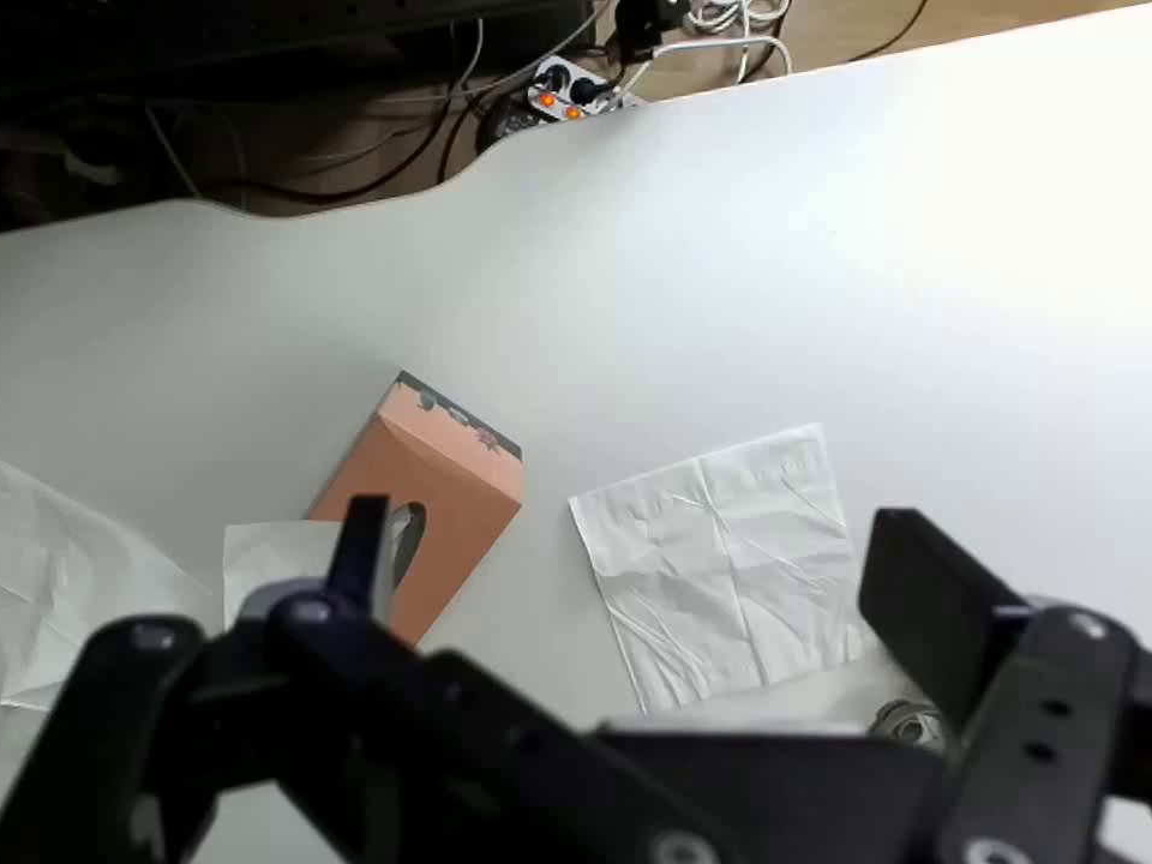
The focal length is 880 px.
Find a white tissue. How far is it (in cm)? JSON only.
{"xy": [715, 535], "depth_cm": 72.8}
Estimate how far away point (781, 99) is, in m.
0.635
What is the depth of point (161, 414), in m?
0.720
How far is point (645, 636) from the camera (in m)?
0.760
